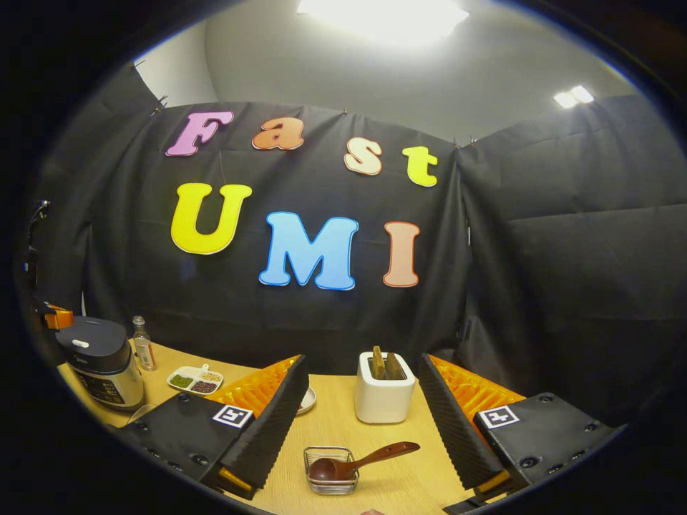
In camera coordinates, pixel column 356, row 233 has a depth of 94.5cm.
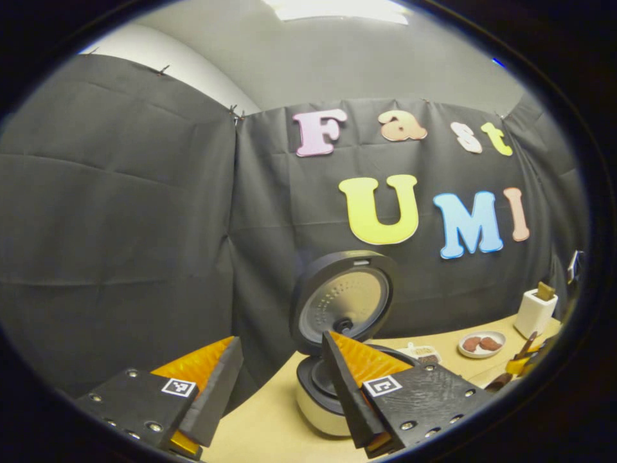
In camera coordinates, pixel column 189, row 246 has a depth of 70.1cm.
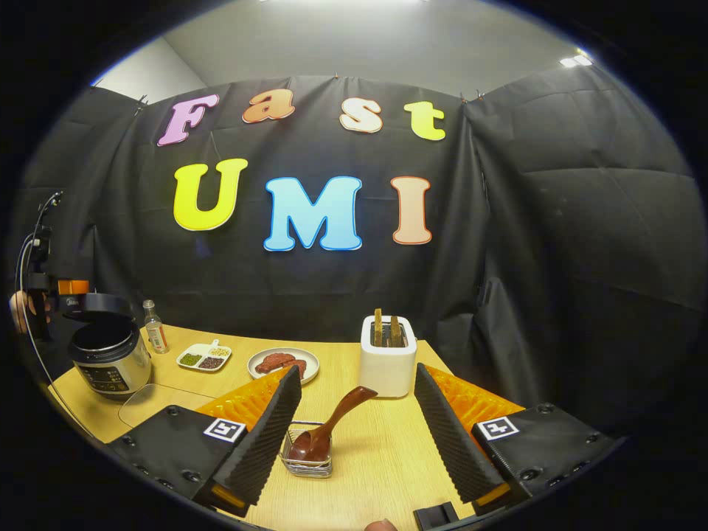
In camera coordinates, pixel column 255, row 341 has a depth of 73.4cm.
